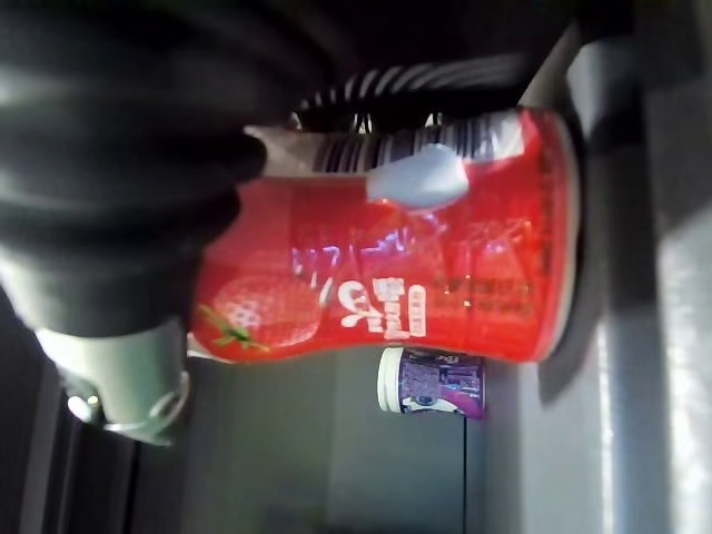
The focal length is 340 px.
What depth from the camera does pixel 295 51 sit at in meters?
0.060

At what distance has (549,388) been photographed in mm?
89

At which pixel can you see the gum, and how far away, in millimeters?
[423, 279], 94 millimeters

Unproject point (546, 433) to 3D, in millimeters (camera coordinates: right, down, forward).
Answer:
(53, 41, 89)

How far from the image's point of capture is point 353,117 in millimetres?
96

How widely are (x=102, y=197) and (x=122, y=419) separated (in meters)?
0.071

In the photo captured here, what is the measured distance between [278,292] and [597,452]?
0.245 feet

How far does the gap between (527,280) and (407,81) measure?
0.179 feet

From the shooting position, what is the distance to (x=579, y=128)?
0.230ft

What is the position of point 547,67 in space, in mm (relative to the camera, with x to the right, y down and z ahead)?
(53, -56, 88)

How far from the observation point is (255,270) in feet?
0.278

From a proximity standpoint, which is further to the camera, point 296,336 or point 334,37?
point 296,336

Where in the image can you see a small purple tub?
(429,397)

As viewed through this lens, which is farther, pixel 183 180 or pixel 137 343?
pixel 137 343

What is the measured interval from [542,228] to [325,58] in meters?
0.055

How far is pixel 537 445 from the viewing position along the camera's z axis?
0.099 meters

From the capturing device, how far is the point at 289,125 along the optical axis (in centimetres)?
9.1

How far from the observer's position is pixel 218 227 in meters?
0.072
